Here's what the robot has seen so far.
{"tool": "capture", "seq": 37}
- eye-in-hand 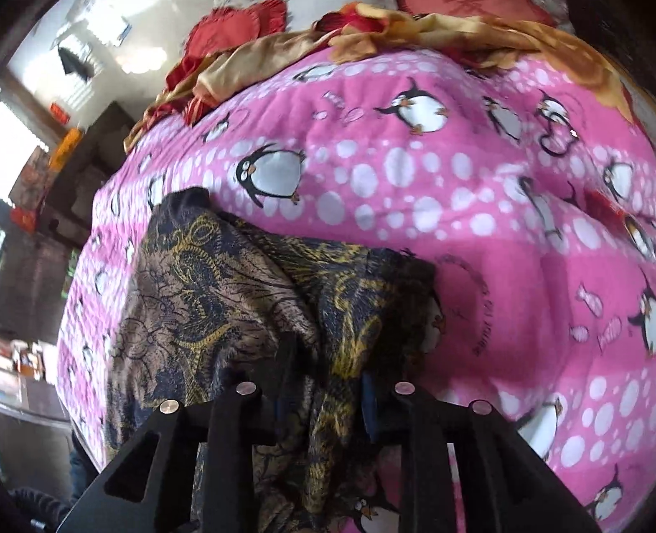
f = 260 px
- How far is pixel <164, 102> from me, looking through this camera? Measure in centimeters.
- 29.5 cm.
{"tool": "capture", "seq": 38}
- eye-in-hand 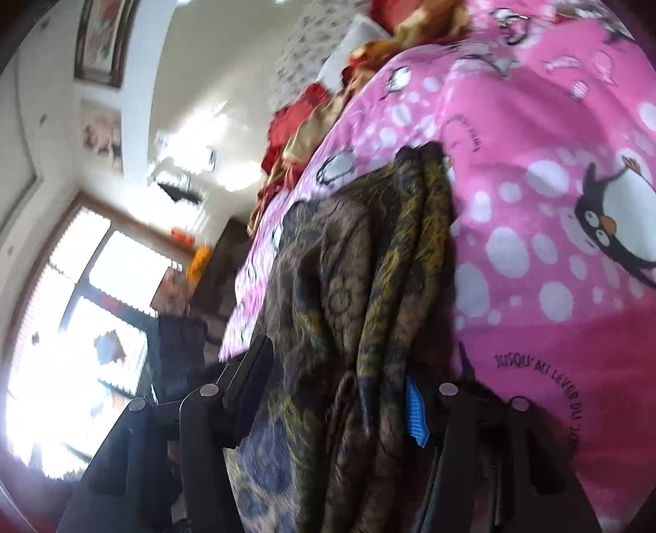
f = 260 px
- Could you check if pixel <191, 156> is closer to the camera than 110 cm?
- No.
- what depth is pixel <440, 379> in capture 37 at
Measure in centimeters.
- 10.4 cm.
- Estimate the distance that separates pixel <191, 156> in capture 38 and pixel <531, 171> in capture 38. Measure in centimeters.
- 193.9 cm.
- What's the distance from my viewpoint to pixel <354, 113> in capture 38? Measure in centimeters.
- 25.1 cm.
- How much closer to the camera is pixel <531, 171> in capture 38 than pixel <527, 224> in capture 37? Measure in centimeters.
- 2.6 cm.
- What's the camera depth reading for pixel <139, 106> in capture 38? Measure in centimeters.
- 115.4 cm.
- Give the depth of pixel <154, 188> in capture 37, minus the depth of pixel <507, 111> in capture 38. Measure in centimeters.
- 16.9 cm.
